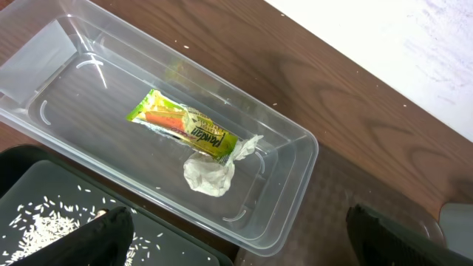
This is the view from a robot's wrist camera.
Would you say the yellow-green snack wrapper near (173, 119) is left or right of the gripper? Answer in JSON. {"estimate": "left"}
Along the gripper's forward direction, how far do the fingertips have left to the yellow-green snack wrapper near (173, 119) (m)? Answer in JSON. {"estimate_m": 0.207}
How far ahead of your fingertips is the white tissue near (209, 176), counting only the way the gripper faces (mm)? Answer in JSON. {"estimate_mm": 163}
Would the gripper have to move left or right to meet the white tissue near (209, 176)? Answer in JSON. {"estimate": "left"}
